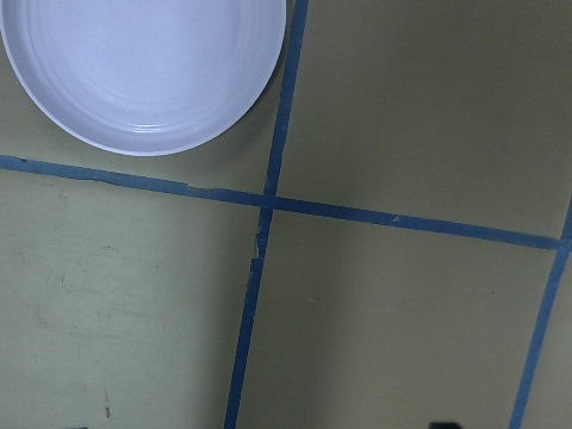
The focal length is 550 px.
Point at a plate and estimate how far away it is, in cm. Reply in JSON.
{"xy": [144, 50], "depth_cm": 41.2}
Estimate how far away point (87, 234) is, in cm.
44.1
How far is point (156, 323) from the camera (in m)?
0.455
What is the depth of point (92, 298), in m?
0.451
